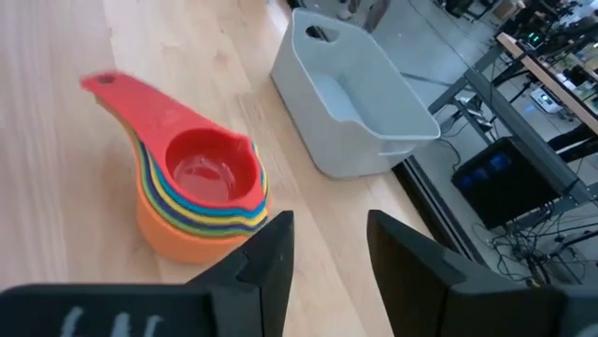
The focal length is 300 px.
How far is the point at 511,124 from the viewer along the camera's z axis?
2.099 metres

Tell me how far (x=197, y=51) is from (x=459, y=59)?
15.668 feet

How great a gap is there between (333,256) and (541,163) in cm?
214.0

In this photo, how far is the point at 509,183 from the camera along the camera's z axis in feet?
6.315

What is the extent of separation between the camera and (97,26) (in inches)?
11.49

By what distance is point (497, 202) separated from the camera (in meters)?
1.992

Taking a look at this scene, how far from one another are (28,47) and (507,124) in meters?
2.547

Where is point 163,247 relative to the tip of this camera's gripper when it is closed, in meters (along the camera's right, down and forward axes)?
(-0.095, 0.029, 0.078)

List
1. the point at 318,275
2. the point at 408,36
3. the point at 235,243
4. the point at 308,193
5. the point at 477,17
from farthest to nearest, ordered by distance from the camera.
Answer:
1. the point at 477,17
2. the point at 408,36
3. the point at 308,193
4. the point at 318,275
5. the point at 235,243

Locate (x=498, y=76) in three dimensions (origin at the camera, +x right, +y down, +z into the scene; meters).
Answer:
(1.625, -0.770, 2.452)

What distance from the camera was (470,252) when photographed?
34.8cm

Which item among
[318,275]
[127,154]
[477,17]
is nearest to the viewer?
[127,154]

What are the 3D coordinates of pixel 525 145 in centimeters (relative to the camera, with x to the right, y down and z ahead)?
(145.8, -16.1, 193.6)

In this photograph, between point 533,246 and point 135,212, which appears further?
point 533,246

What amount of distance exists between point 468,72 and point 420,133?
2.403m

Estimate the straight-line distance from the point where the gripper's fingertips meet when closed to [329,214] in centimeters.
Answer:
19.6

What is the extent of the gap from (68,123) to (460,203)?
2.263 meters

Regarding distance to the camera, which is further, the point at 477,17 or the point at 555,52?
the point at 477,17

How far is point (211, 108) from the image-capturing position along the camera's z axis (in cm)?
30.6

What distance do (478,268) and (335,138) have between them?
240 millimetres

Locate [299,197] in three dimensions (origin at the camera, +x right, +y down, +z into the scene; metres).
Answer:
(0.000, 0.026, 0.296)

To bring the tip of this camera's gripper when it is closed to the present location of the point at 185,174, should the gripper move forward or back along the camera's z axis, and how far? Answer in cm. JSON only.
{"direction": "forward", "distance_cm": 8.2}

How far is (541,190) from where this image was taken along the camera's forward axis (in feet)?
5.916

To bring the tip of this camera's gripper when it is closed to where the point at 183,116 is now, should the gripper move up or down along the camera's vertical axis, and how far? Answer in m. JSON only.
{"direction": "up", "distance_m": 0.053}

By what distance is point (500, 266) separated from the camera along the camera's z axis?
188.2cm

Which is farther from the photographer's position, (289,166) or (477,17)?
(477,17)

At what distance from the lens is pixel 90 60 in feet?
0.872
